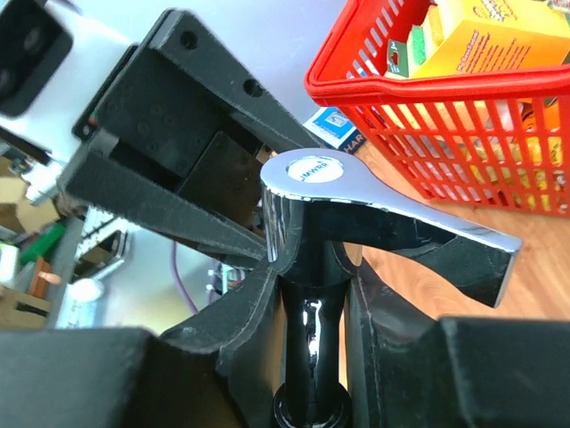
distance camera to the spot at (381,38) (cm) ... 39.8
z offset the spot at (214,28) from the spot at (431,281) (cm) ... 20.0
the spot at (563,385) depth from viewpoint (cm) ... 2.9
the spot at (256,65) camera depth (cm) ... 69.0
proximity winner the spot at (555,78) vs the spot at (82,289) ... spot at (555,78)
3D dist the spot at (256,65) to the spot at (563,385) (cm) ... 72.1
